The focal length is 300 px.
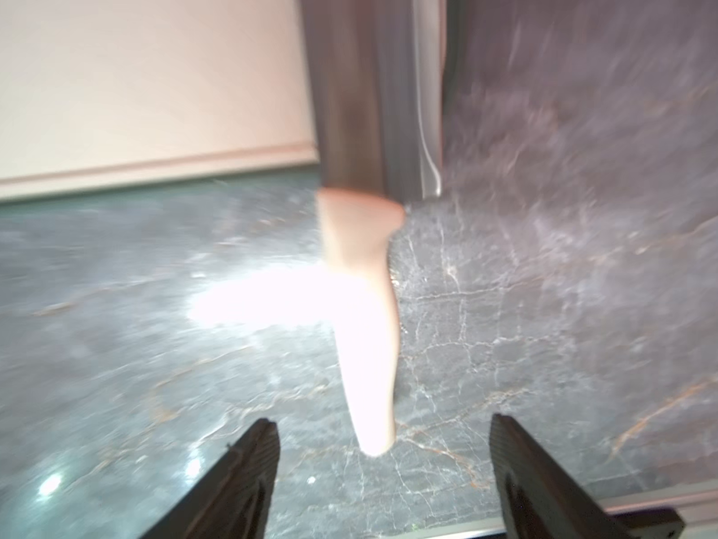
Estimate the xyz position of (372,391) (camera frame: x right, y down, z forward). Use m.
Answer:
(0.007, 0.056, 0.148)

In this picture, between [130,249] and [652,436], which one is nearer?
[130,249]

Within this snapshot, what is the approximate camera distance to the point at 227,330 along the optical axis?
15.4 centimetres

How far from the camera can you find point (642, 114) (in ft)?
0.374

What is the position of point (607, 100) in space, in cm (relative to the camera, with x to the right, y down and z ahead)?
(9.9, -6.2, 11.2)

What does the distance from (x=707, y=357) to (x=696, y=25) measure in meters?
0.173

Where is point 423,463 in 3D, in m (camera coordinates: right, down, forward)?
(0.044, 0.120, 0.199)

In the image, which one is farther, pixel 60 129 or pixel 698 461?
pixel 698 461

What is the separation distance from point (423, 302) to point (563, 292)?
7.3cm

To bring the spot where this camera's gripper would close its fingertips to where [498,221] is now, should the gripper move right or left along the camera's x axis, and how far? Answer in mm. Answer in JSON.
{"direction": "right", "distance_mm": 56}

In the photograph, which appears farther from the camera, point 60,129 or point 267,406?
point 267,406

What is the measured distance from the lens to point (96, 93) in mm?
106

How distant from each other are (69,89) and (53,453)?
0.188 metres

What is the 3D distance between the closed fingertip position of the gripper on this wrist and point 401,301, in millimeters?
65

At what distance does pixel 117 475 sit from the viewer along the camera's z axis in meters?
0.195

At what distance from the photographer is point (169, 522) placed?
6.2cm

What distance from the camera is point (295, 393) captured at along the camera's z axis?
0.171 meters

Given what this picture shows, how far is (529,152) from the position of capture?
12.0cm

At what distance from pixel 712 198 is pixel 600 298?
63 millimetres

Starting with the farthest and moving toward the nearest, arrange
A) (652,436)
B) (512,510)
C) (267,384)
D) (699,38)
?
(652,436)
(267,384)
(699,38)
(512,510)

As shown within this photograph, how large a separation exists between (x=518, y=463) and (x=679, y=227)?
143 mm

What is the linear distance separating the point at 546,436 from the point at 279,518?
191 mm

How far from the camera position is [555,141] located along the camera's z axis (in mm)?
118

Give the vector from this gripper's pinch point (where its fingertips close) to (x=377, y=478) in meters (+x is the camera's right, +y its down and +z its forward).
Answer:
(0.006, 0.081, 0.109)

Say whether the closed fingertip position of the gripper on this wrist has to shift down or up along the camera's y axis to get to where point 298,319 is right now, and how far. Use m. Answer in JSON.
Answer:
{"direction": "up", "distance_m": 0.027}

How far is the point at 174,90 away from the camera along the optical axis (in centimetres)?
10.5

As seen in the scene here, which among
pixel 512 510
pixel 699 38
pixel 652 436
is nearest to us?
pixel 512 510
